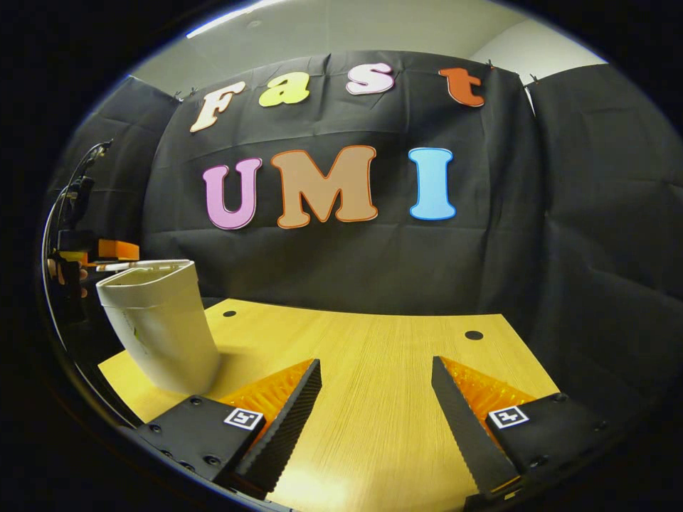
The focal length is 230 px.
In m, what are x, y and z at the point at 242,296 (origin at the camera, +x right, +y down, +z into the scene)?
(-0.416, 0.178, 0.907)

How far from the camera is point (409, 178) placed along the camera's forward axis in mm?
704

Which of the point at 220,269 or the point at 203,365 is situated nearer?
the point at 203,365

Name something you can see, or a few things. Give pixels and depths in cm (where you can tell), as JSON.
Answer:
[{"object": "cable", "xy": [52, 210]}, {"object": "wooden table", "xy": [377, 370], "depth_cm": 45.1}, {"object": "white desktop bin", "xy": [160, 327]}]

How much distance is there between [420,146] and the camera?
0.679 metres

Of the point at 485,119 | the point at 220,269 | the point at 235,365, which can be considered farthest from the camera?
the point at 220,269

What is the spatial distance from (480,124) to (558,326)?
34.95 inches

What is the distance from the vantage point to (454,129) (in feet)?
2.107

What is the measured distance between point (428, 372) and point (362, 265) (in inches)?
17.81

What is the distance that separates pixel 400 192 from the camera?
717mm

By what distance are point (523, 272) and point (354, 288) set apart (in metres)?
0.623

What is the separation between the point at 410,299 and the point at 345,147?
0.633 meters

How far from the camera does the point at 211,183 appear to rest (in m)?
0.819

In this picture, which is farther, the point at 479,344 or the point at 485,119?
the point at 485,119

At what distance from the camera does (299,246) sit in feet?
2.688

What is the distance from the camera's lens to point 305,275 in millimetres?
834

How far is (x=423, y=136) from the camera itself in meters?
0.671

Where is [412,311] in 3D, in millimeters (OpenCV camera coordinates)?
(246, 215, 772)
